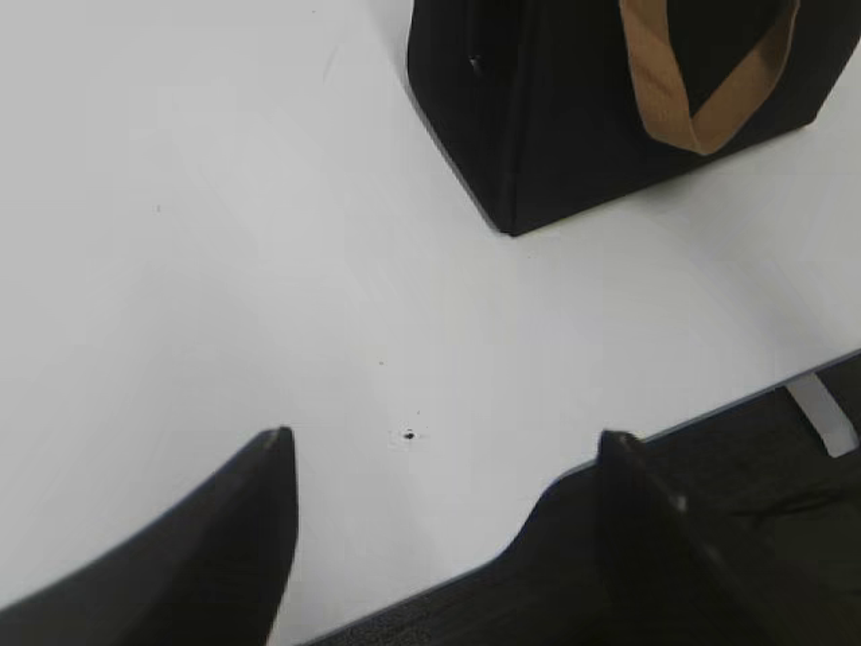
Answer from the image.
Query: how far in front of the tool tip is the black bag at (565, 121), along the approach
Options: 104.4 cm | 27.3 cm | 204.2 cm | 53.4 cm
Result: 27.3 cm
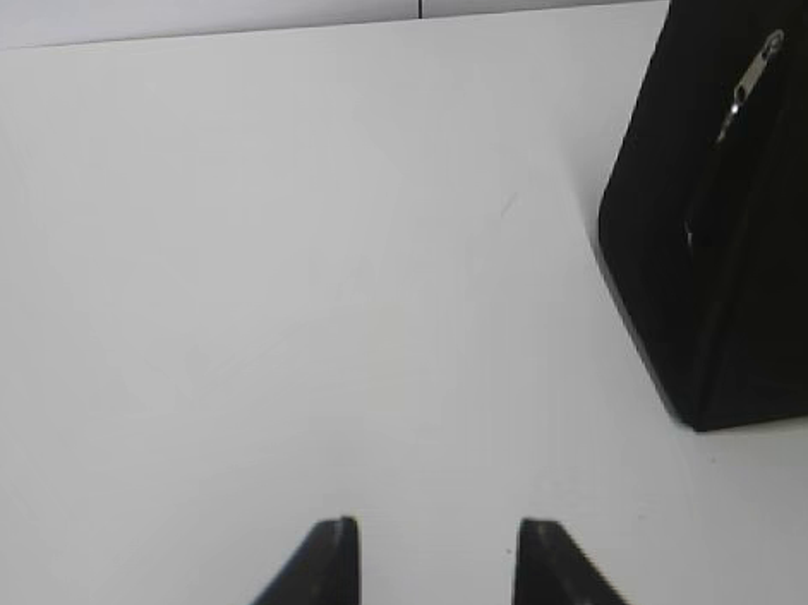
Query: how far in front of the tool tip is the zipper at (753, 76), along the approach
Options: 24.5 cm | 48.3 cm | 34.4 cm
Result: 24.5 cm
